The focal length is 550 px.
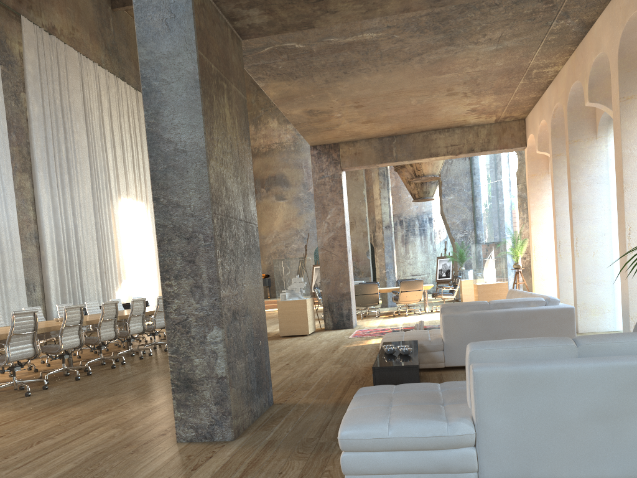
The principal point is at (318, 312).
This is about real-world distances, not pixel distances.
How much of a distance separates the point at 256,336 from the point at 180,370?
0.87 metres

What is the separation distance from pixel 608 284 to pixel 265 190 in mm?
19340

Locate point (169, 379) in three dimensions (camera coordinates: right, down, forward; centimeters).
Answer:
(-188, 84, 690)

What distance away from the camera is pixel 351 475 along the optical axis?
9.29 ft

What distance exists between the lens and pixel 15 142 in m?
14.2

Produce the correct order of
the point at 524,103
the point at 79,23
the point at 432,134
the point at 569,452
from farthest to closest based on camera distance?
the point at 79,23
the point at 432,134
the point at 524,103
the point at 569,452

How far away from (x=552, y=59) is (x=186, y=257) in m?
6.34

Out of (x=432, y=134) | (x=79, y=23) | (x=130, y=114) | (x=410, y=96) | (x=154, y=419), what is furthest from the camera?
(x=130, y=114)

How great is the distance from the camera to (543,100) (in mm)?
9119

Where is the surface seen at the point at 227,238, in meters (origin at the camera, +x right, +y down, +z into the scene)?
(-0.68, -0.56, 4.10)

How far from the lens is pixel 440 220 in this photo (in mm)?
24550

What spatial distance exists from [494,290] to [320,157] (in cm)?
447

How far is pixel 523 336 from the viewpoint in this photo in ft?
18.9

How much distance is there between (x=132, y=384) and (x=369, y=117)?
609 centimetres

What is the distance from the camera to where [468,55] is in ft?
23.4

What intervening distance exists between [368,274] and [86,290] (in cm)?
888

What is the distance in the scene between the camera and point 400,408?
9.83 feet

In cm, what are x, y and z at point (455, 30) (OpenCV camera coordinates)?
(159, -328, 635)

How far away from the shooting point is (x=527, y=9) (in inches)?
235

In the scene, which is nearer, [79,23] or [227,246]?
[227,246]

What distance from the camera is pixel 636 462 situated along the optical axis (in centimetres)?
258

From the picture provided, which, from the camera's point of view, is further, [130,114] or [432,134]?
[130,114]

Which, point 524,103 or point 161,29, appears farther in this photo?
point 524,103
